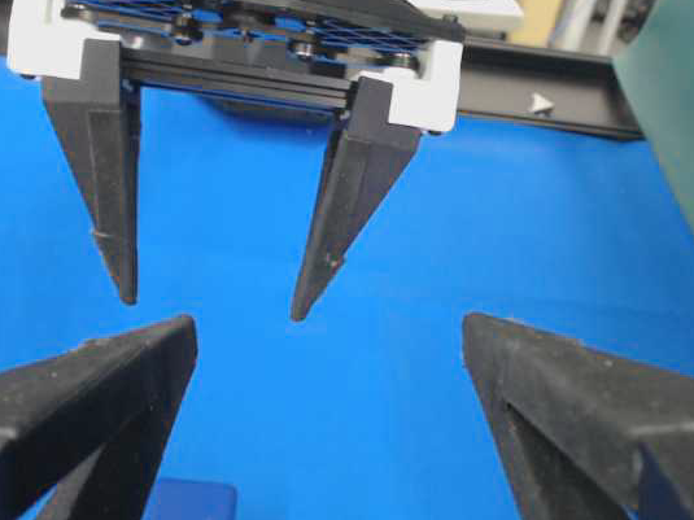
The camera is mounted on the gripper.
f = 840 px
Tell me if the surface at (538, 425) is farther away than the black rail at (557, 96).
no
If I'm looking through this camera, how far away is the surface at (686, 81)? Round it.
around 77 cm
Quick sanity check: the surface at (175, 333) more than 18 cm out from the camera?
no
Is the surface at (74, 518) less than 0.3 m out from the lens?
yes
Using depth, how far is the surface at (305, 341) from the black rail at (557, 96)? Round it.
around 46 cm
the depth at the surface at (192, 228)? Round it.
around 61 cm
